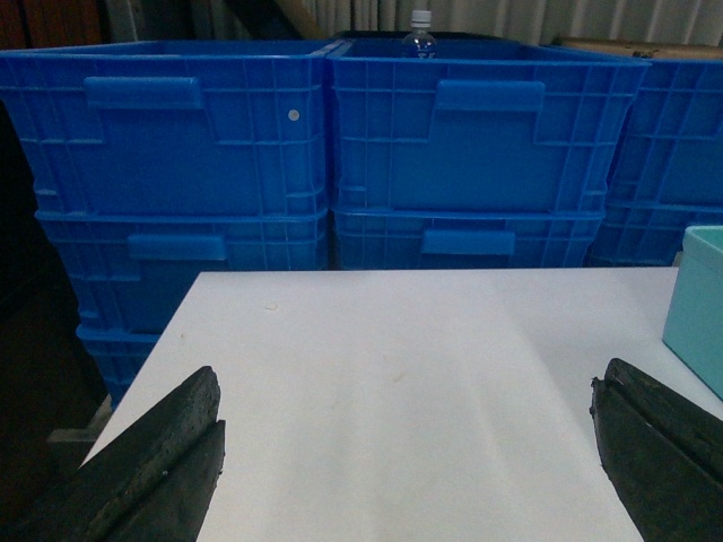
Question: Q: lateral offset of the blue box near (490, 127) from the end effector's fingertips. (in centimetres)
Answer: 11.6 cm right, roughly.

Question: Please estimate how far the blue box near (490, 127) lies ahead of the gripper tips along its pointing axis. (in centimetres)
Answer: Approx. 40.7 cm.

